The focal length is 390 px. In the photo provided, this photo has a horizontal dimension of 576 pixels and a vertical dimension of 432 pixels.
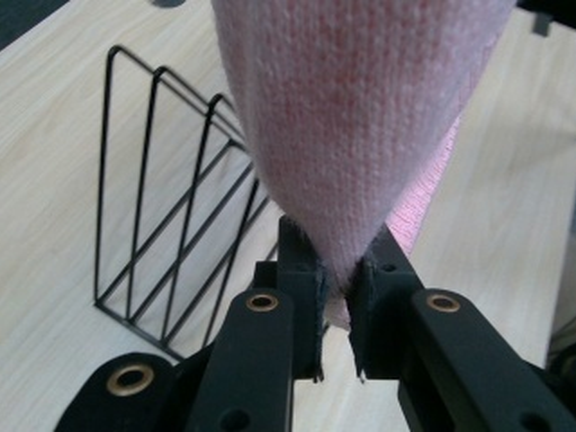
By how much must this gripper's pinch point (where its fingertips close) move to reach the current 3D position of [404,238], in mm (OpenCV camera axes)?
(31, 1, 28)

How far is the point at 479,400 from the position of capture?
49 millimetres

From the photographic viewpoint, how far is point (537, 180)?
1.305ft

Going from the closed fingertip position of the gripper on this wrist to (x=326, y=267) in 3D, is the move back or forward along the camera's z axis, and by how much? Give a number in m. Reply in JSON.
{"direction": "back", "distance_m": 0.020}

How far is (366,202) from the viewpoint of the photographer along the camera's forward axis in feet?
0.256

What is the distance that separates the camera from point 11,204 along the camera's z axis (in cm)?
34.0

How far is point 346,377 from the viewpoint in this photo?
30.0 centimetres

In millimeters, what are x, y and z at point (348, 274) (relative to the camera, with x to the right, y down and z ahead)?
(14, 14, 93)

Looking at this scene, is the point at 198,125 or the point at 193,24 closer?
the point at 198,125

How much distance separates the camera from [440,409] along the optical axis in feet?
0.211

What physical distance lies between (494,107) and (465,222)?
0.162 m

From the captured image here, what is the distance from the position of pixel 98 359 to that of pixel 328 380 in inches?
6.82

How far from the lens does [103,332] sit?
29.9 cm

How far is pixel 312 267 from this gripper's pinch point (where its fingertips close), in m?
0.030

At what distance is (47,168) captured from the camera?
360 millimetres

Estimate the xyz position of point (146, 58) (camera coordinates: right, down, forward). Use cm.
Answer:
(-15.5, -17.3, 42.9)

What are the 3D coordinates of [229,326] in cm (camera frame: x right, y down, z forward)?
(-1.0, 1.9, 6.7)

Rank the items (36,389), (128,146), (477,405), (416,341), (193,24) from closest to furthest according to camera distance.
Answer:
(477,405) → (416,341) → (36,389) → (128,146) → (193,24)

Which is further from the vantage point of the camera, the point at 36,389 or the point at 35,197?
the point at 35,197

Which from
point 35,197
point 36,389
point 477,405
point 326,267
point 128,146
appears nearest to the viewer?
point 477,405

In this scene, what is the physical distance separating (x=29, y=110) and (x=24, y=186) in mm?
87

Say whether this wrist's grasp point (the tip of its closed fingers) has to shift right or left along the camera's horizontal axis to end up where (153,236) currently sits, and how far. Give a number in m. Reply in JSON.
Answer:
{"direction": "left", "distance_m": 0.126}

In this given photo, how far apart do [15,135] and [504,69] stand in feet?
1.778

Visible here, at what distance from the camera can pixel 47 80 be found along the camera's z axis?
40.5cm

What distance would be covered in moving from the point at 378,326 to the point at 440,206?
1.058 ft

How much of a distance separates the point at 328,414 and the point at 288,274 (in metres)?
0.247

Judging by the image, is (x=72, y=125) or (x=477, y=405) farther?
(x=72, y=125)
